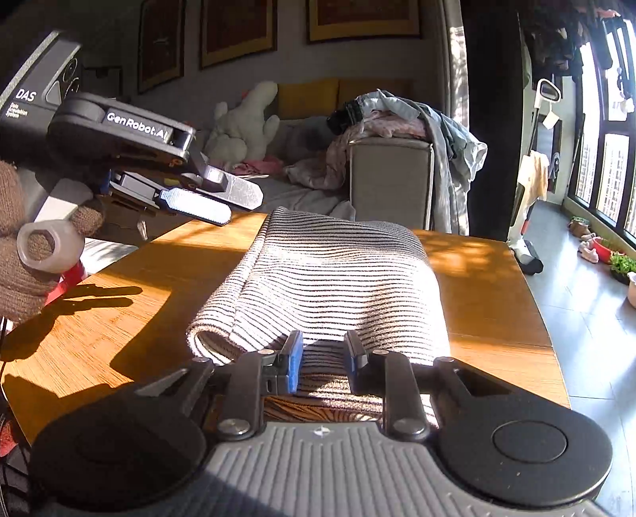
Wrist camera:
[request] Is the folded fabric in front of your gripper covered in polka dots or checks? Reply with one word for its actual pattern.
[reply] Striped
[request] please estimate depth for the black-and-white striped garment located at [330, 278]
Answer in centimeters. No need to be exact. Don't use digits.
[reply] nineteen centimetres
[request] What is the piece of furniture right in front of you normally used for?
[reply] A table is normally used for putting things on, such as when eating or working.
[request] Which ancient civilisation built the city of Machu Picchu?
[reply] Machu Picchu was built by the Inca.
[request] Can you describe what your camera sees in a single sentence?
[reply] A gripper faces some folded cloth on a sunlit wooden table, with a cluttered seating area, a white stuffed toy and framed pictures behind it, and plants by tall windows to the right.
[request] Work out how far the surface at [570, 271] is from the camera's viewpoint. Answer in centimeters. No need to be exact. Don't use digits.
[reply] one hundred forty-two centimetres
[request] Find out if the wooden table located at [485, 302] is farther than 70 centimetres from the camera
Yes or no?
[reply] no
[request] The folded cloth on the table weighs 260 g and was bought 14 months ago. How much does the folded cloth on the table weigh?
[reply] 260 g
